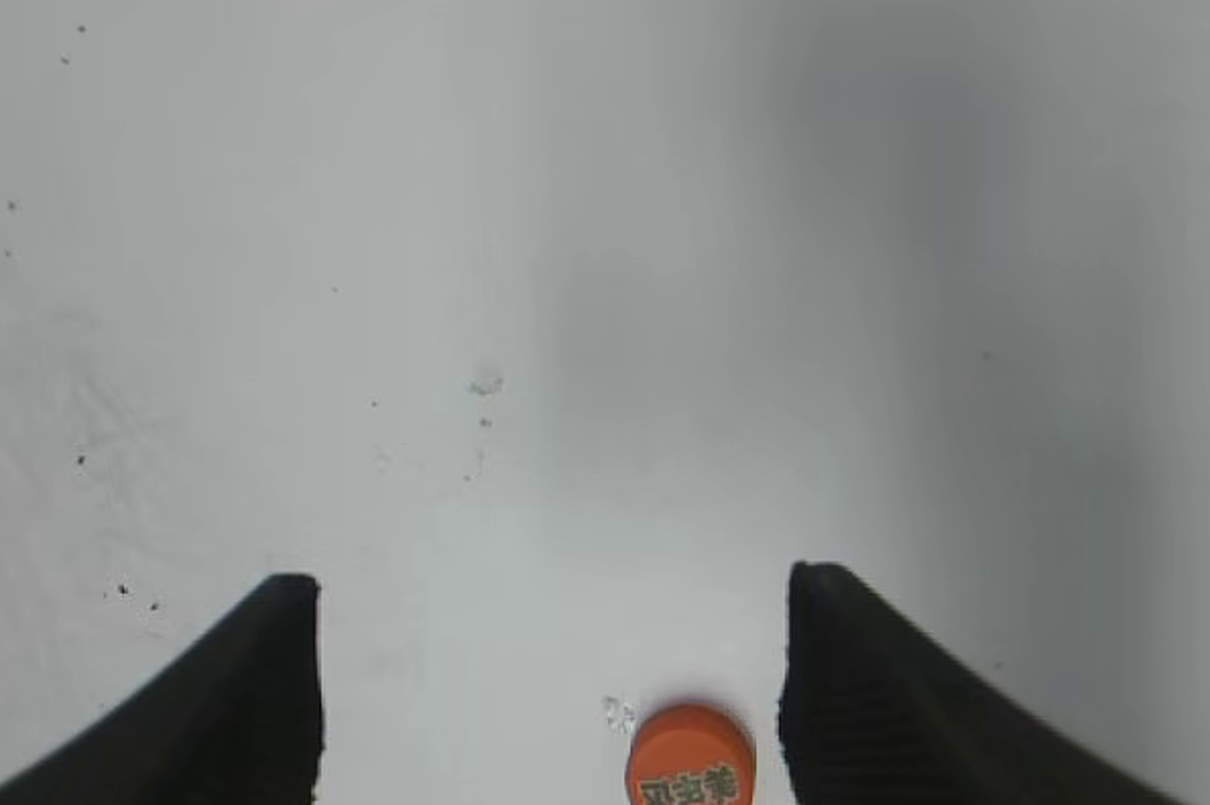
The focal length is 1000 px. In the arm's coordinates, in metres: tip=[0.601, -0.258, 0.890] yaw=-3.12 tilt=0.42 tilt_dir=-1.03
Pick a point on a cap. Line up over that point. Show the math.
Cap: at (692, 765)
Where the gripper would land: (649, 514)
Error right in the image ≈ 0.011 m
Error up in the image ≈ -0.054 m
Image right, in the arm's axes = (cos(yaw), sin(yaw)) = (cos(-3.12), sin(-3.12)) = (-1.000, -0.022)
Image up, in the arm's axes = (-sin(yaw), cos(yaw)) = (0.022, -1.000)
Move = error right * image right + error up * image up = 0.011 * (-1.000, -0.022) + (-0.054) * (0.022, -1.000) = (-0.012, 0.054) m
Goal = tip + move = (0.601, -0.258) + (-0.012, 0.054) = (0.589, -0.204) m
Distance to move = sqrt((-0.012)^2 + 0.054^2) = 0.055 m
Lined up to begin with (within 0.02 m)? 0.055 >= 0.02, so no
